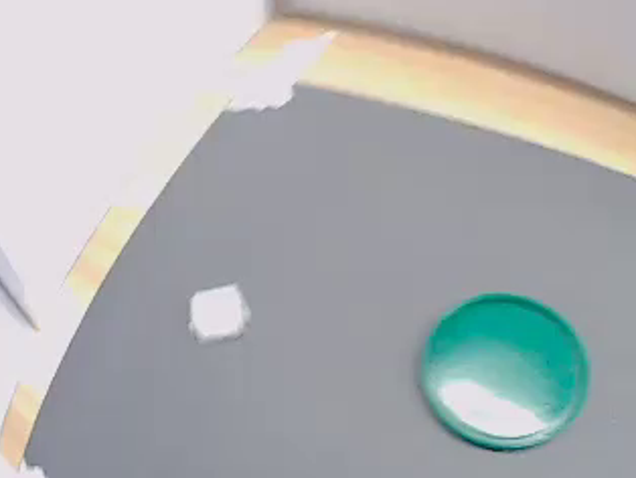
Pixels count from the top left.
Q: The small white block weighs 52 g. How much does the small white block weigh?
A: 52 g
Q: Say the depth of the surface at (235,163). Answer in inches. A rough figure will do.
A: 15
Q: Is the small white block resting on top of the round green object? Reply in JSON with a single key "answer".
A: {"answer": "no"}
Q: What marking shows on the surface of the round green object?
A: It has a bright white patch of glare near its lower edge.
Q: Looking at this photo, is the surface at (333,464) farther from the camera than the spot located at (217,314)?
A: no
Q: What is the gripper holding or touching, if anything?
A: Nothing that can be seen
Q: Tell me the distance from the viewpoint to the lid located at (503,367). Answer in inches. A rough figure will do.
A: 11
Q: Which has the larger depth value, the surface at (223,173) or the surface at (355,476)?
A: surface at (223,173)
